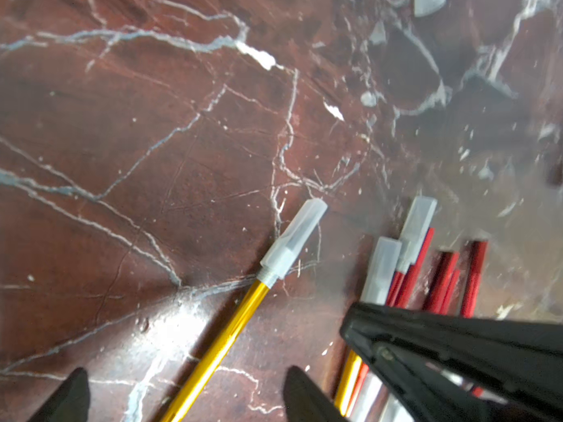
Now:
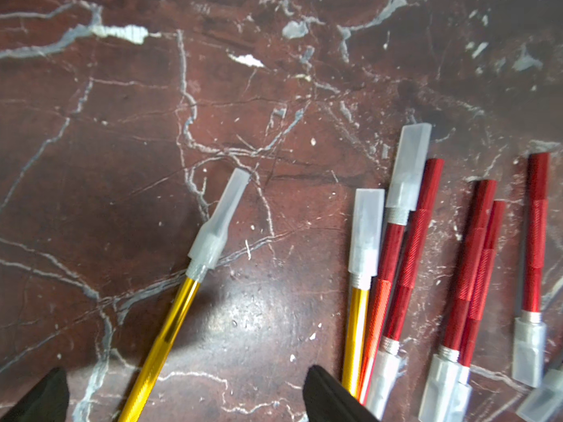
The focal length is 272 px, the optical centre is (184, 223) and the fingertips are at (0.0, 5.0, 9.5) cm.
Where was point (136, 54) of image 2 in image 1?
[262, 77]
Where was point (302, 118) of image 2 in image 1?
[357, 170]
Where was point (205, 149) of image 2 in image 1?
[290, 174]
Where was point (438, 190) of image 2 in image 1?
[426, 252]
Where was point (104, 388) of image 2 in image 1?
[162, 374]
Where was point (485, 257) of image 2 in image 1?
[442, 310]
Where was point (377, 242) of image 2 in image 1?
[388, 283]
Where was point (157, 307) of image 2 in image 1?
[223, 304]
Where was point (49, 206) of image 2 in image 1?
[163, 189]
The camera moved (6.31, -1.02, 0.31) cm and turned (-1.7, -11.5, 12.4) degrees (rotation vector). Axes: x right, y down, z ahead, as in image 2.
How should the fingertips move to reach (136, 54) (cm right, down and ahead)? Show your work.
Match in image 1: (262, 77)
Lens distortion: small
With the camera's turn undone = (262, 77) rotated by (1.7, 11.5, -12.4) degrees = (289, 35)
Shift in x = 289 - 136 = 153 px
Pixels from centre = 289 - 184 = 105 px
Depth = (focal length * move right - pixels from centre * move ahead) / shift = (272 * 6.31 - 105 * 0.31) / 153 = (1716.32 - 32.55) / 153 = 1683.77 / 153 = 11.0 cm
Right of the camera: about -1.9 cm
Down from the camera: about -6.4 cm
From the fingertips = (right, down, depth) - fingertips = (-1.9, -6.4, 11.0) - (0.0, 5.0, 9.5) = (-1.9, -11.4, 1.5) cm
Between the fingers? no
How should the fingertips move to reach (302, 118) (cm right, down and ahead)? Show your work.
Match in image 1: (357, 170)
Lens distortion: small
With the camera's turn undone = (357, 170) rotated by (1.7, 11.5, -12.4) degrees = (427, 103)
Shift in x = 427 - 302 = 125 px
Pixels from centre = 427 - 184 = 243 px
Depth = (focal length * move right - pixels from centre * move ahead) / shift = (272 * 6.31 - 243 * 0.31) / 125 = (1716.32 - 75.33) / 125 = 1640.99 / 125 = 13.1 cm
Right of the camera: about 5.7 cm
Down from the camera: about -4.8 cm
From the fingertips = (right, down, depth) - fingertips = (5.7, -4.8, 13.1) - (0.0, 5.0, 9.5) = (5.7, -9.8, 3.6) cm
Between the fingers? no
